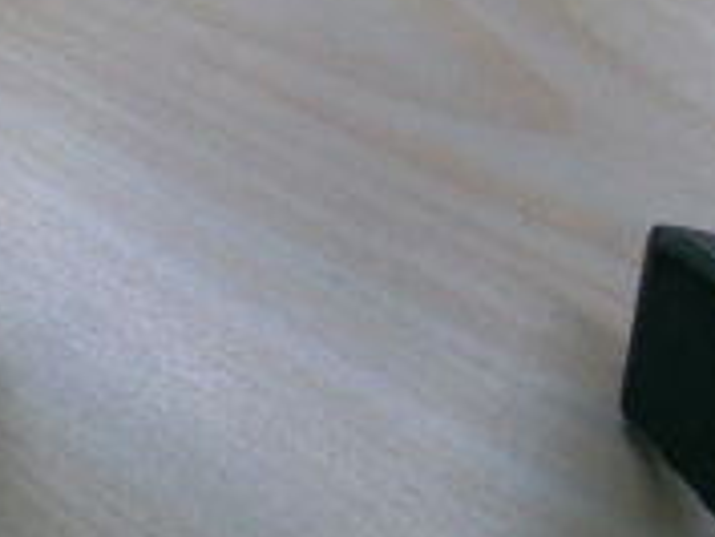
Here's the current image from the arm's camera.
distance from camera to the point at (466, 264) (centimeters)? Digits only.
11.6

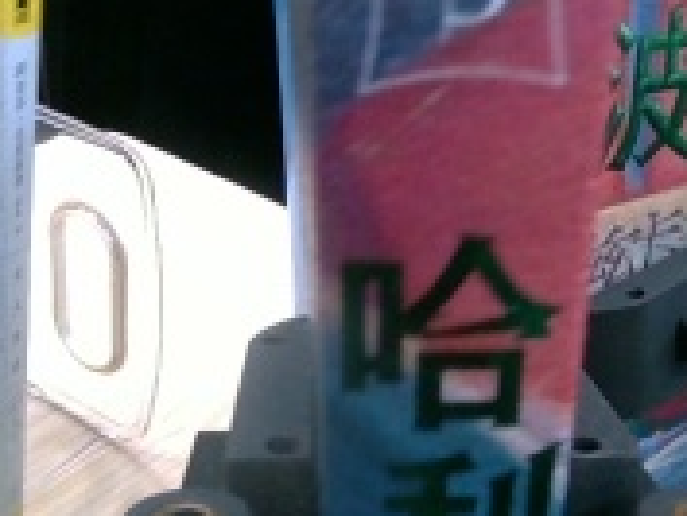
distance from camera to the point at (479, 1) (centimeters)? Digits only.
5.2

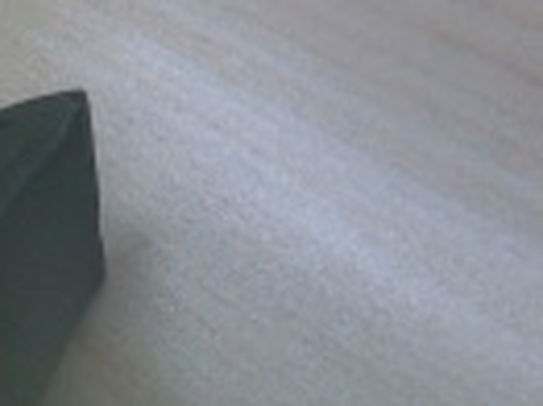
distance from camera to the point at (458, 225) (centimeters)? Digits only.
10.4

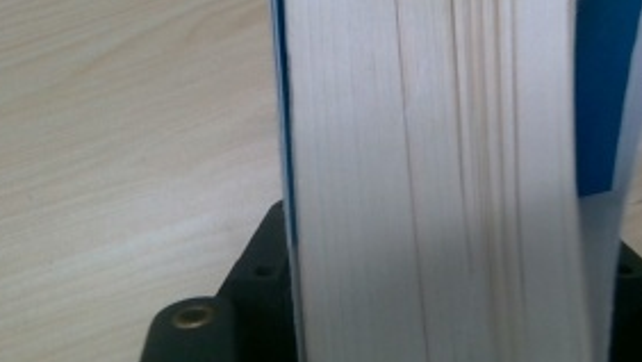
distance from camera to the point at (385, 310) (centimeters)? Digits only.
6.5

